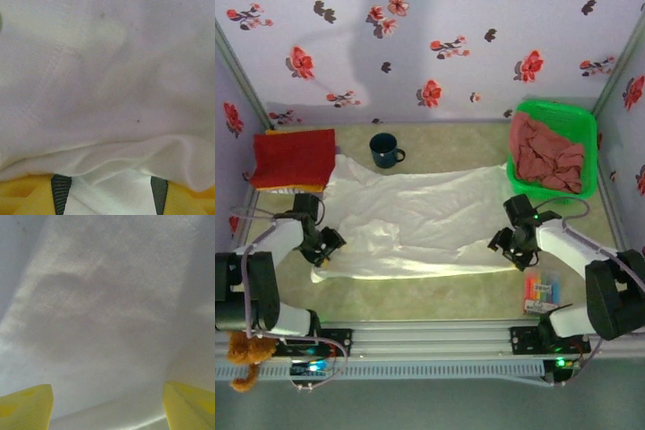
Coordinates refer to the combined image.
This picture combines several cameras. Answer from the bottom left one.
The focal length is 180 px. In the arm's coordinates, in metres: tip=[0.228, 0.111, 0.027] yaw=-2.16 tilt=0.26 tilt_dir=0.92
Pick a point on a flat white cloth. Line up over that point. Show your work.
Flat white cloth: pixel (103, 304)
Where the gripper would land: (114, 371)
Offset right in the image ≈ -0.004 m
Offset up in the image ≈ 0.043 m
Image right, in the arm's axes = (cos(yaw), sin(yaw)) = (cos(-2.16), sin(-2.16)) = (-0.556, -0.831)
Image up, in the arm's axes = (-sin(yaw), cos(yaw)) = (0.831, -0.556)
Move = offset right * image right + offset up * image up = -0.004 * (-0.556, -0.831) + 0.043 * (0.831, -0.556) = (0.038, -0.021) m
Target = tip + move = (0.228, 0.111) + (0.038, -0.021) = (0.266, 0.090) m
Length of the move = sqrt(0.038^2 + (-0.021)^2) = 0.043 m
Lined up to begin with (within 0.02 m)? 0.043 >= 0.02, so no
